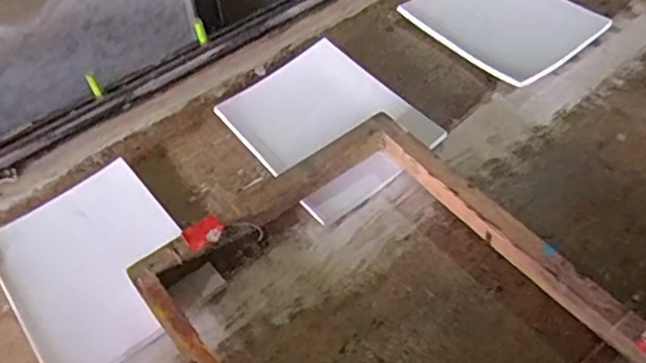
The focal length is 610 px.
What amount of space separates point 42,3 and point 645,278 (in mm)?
1066

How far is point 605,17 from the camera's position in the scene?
38.91 inches

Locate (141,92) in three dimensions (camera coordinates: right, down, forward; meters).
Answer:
(-0.282, -0.138, 0.944)

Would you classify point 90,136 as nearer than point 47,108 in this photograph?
Yes

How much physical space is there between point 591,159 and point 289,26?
0.523 m

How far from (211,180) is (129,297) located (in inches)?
7.90

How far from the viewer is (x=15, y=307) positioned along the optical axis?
730mm

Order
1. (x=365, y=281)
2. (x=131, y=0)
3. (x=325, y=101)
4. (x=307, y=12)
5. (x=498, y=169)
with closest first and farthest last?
(x=365, y=281), (x=498, y=169), (x=325, y=101), (x=307, y=12), (x=131, y=0)

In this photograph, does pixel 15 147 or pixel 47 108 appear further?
pixel 47 108

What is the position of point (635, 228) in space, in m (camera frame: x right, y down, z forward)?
(0.384, 0.058, 0.744)

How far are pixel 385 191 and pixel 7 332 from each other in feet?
1.658

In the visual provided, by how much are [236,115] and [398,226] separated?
0.297 m

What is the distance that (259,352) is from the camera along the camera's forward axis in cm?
68.6

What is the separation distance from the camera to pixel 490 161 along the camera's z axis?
0.833m

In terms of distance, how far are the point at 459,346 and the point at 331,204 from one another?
0.795ft

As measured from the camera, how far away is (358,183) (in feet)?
2.667

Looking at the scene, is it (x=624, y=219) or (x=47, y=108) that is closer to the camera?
(x=624, y=219)

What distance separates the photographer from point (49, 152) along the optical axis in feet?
2.945

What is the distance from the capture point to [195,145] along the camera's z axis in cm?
89.2

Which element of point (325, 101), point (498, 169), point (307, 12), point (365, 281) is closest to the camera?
point (365, 281)

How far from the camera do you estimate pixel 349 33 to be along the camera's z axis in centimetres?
104.6

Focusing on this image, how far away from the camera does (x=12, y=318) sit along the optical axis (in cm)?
72.9

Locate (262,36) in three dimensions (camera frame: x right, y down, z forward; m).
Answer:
(-0.101, -0.241, 1.011)
